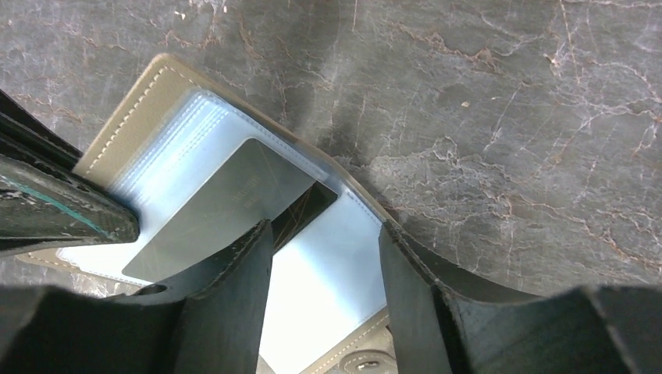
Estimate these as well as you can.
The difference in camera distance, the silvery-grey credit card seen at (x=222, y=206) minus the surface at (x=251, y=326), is 1 in.
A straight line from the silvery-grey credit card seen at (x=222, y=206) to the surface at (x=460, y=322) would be 4 in long.
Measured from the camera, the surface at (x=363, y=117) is 7 in away.
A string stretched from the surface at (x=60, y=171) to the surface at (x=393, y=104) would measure 5 in.
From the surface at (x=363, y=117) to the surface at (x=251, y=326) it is 4 in.
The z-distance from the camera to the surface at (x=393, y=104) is 6 in.
